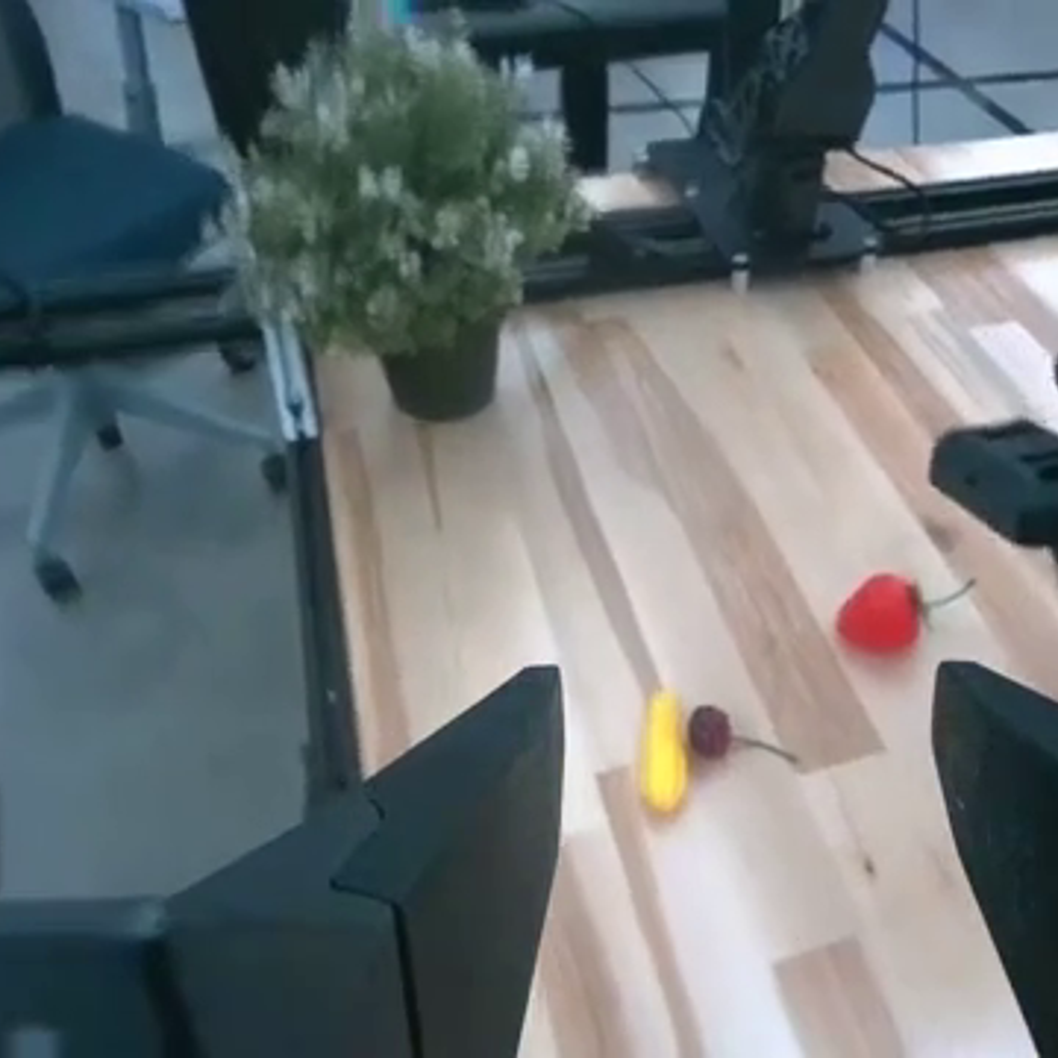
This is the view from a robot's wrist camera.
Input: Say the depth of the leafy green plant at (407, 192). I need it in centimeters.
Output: Approximately 45.0 centimeters
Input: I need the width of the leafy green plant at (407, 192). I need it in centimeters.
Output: Approximately 16.7 centimeters
